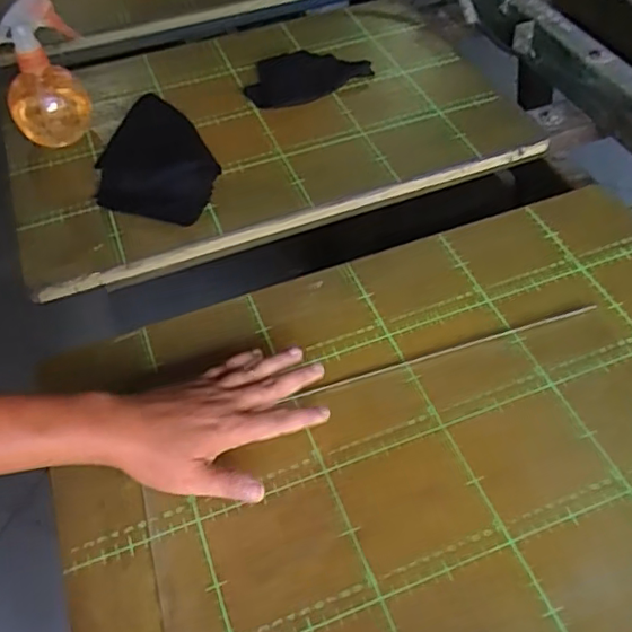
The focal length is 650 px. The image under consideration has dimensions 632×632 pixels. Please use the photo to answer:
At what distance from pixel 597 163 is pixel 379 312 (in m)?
0.47

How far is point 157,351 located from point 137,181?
224 mm

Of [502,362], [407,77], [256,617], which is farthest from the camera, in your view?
[407,77]

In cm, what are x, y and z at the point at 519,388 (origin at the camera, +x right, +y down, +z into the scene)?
(16.9, 6.0, 54.3)

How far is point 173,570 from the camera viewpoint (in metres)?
0.46

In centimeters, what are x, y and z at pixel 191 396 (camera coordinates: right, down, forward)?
(-9.4, 6.1, 49.4)

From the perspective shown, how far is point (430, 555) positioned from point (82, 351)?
0.34 m

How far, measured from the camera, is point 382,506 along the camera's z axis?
48.7 cm

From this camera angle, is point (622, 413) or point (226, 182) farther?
point (226, 182)

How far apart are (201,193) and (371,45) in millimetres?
359

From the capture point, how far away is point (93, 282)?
654 millimetres

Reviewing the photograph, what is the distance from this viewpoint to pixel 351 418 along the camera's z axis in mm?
533

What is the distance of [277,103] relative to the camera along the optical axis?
808mm

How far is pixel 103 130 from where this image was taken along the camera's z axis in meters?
0.79

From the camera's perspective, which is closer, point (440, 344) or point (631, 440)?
point (631, 440)

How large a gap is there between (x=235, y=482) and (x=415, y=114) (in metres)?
0.52

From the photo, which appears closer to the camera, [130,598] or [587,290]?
[130,598]

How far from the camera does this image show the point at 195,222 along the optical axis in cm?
68.4

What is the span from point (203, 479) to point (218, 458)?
3.1cm

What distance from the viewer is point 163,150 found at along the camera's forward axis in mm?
726

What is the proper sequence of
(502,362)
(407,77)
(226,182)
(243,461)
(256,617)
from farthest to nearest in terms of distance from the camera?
(407,77) → (226,182) → (502,362) → (243,461) → (256,617)

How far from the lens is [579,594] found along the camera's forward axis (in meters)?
0.44

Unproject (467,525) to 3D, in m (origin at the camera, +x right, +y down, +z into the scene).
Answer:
(0.109, 0.151, 0.471)
